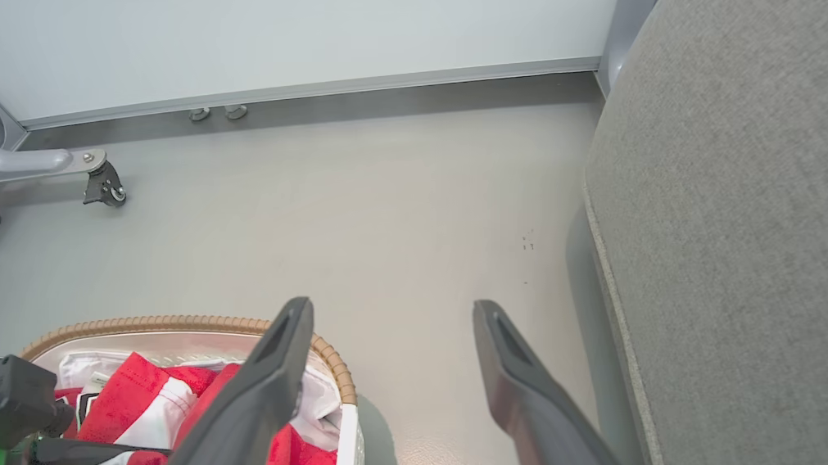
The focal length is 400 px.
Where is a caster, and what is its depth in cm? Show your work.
Location: (106, 191)
Endpoints: (104, 203), (109, 162)
Span in the image = √((109 - 104)² + (203 - 162)²) = 41 px
True span ≈ 6.3 cm
Depth = focal length × true span / span in the image = 400 × 6.3 / 41 = 61.5 cm
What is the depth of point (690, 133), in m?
0.206
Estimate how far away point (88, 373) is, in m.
0.329
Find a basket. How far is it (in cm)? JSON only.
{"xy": [171, 338], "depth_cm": 32.5}
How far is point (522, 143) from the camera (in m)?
0.564
